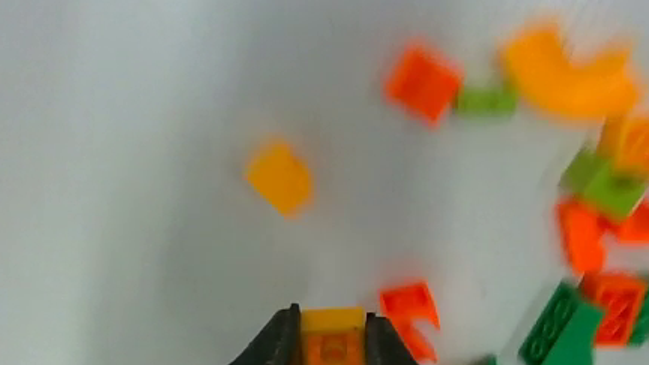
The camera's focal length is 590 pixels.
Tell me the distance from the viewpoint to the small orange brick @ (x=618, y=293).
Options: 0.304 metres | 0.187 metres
0.187 metres
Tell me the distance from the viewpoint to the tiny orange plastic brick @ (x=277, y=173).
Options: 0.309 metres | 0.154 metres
0.154 metres
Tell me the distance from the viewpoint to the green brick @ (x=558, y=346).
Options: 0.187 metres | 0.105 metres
0.187 metres
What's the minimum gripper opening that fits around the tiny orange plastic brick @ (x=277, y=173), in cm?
1.4 centimetres.
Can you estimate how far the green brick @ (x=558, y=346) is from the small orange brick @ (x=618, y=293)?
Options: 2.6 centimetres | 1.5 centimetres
2.6 centimetres
